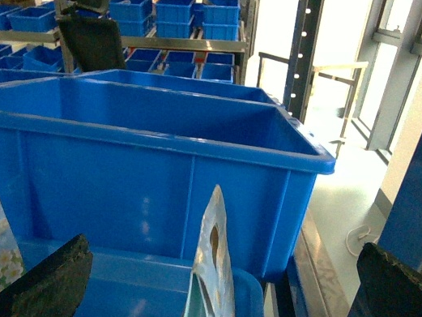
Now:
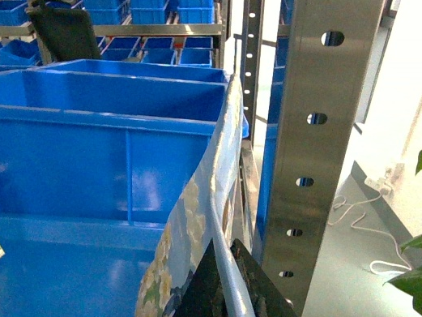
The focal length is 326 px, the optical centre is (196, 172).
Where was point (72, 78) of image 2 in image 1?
[111, 89]
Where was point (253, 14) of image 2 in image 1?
[304, 33]
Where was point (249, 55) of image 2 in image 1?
[296, 76]
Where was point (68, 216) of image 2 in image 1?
[110, 247]
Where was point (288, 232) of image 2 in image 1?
out of view
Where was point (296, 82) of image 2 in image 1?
out of view
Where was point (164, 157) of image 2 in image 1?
[231, 189]
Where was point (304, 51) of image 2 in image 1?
out of view
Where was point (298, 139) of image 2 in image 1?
out of view
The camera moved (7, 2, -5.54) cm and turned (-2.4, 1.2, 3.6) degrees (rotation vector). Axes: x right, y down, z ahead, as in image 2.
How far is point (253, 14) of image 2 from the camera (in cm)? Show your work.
Same point in image 1: (304, 33)
Lens distortion: small
Corrected for the turn = (304, 33) rotated by (2.4, -1.2, -3.6) degrees = (289, 11)
Shift in x = 289 - 253 = 36 px
Pixels from centre = 289 - 196 = 93 px
Depth = (focal length * move right - pixels from centre * move ahead) / shift = (326 * 7 - 93 * (-5.54)) / 36 = (2282 - (-515.22)) / 36 = 2797.22 / 36 = 77.7 cm
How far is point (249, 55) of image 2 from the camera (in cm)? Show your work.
Same point in image 1: (296, 76)
Lens distortion: small
Corrected for the turn = (296, 76) rotated by (2.4, -1.2, -3.6) degrees = (283, 56)
Shift in x = 283 - 249 = 34 px
Pixels from centre = 283 - 196 = 87 px
Depth = (focal length * move right - pixels from centre * move ahead) / shift = (326 * 7 - 87 * (-5.54)) / 34 = (2282 - (-481.98)) / 34 = 2763.98 / 34 = 81.3 cm
